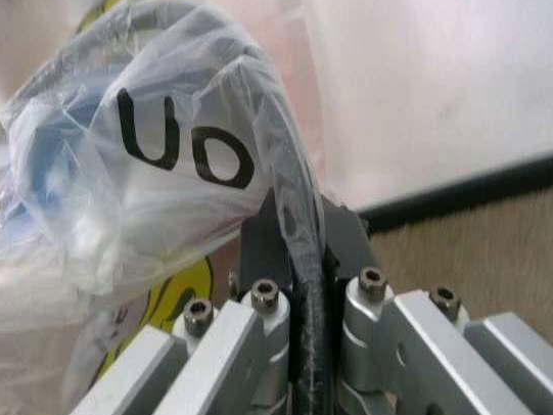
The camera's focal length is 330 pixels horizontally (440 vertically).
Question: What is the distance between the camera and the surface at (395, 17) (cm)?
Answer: 36.6

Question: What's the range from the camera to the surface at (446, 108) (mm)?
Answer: 436

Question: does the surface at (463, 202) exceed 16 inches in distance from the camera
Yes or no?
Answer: Yes

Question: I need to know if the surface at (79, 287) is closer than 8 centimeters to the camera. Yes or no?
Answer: No

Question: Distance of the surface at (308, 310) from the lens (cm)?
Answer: 9.5

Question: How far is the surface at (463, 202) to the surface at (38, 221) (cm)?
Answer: 55.4

